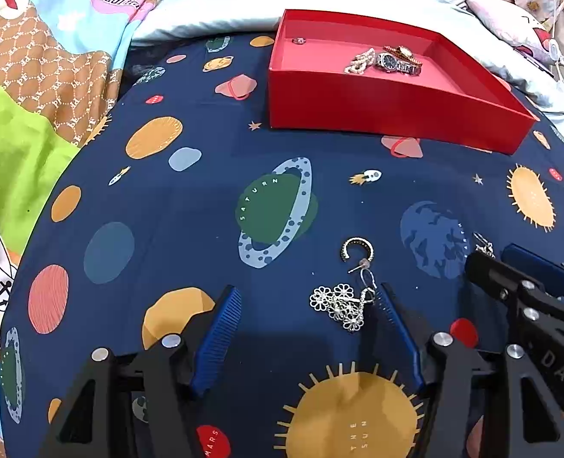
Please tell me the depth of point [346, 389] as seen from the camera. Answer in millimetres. 101
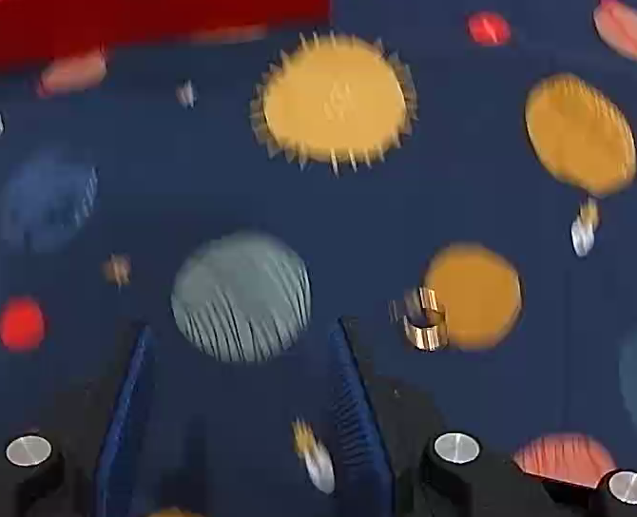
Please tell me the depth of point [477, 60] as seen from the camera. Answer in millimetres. 253
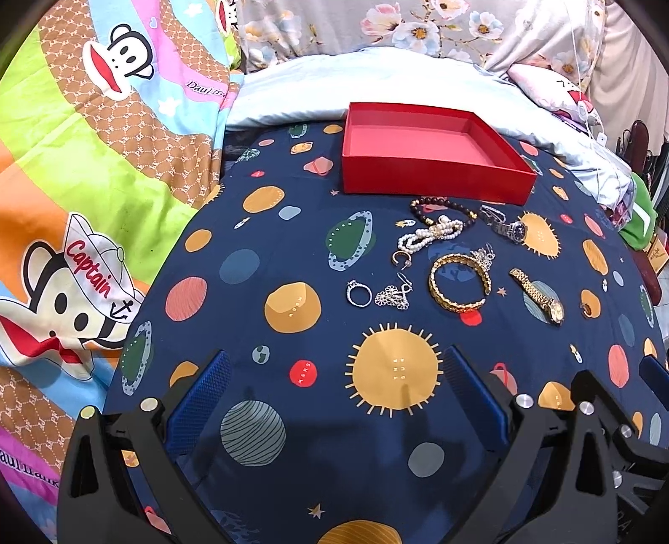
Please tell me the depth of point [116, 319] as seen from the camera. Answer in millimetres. 232
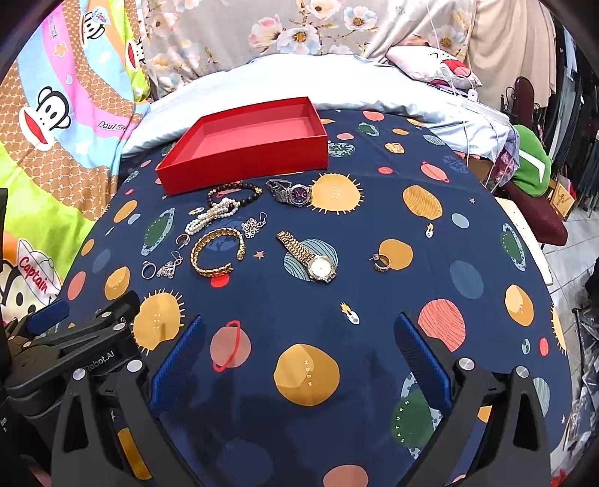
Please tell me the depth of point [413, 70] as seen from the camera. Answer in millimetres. 668
